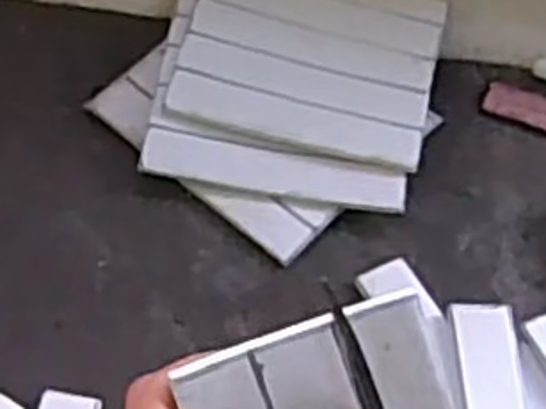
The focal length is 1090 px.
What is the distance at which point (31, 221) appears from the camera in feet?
1.426

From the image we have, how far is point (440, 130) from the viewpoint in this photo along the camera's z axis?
47.8 centimetres

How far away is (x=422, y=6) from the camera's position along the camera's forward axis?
49.4 centimetres

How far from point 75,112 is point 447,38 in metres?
0.170

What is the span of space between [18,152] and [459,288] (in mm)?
187

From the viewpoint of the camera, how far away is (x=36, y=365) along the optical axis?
0.399 m

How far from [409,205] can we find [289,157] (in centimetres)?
5.3

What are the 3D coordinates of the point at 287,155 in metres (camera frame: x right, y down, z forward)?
(0.005, -0.020, 0.450)

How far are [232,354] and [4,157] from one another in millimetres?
225

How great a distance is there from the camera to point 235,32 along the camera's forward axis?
0.473 m

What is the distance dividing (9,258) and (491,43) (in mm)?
235

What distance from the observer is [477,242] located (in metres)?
0.453

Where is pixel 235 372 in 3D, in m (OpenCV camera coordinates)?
(-0.009, 0.039, 0.257)

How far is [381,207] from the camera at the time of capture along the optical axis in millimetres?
442

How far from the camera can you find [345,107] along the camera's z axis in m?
0.458

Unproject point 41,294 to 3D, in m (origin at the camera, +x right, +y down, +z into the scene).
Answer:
(-0.090, 0.035, 0.417)

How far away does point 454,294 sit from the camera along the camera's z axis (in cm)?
44.1
